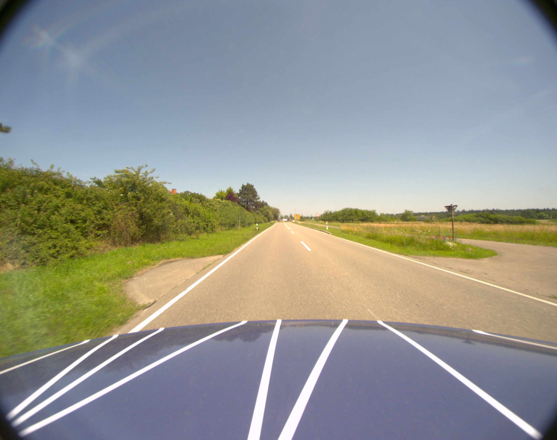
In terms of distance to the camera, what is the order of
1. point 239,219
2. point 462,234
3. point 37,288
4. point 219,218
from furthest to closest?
point 239,219, point 219,218, point 462,234, point 37,288

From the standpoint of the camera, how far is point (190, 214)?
18.3 m

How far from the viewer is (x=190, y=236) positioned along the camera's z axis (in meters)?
17.5

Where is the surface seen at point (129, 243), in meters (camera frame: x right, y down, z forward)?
(-8.33, 1.16, 10.87)

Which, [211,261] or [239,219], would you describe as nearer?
[211,261]

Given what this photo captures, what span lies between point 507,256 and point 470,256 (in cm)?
202

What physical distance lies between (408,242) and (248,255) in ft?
29.4

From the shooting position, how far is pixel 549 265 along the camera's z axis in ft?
23.6

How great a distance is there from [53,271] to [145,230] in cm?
615

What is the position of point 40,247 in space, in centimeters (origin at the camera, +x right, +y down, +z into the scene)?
(-810, 87, 662)

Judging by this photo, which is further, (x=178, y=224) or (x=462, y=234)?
(x=462, y=234)

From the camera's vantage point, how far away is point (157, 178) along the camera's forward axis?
1226 centimetres

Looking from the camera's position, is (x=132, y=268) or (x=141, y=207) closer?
(x=132, y=268)

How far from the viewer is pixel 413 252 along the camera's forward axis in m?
9.90

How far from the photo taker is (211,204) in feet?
97.7

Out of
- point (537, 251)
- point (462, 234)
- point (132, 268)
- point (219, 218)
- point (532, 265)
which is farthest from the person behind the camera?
point (219, 218)

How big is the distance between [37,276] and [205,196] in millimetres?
24832

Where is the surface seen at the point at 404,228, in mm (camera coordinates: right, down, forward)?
(15127, 794, 23734)

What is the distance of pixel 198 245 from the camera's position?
12468 mm

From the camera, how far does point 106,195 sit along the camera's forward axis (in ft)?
32.0

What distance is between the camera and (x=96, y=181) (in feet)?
42.4

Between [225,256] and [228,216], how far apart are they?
65.1 feet

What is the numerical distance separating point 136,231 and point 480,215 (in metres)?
111
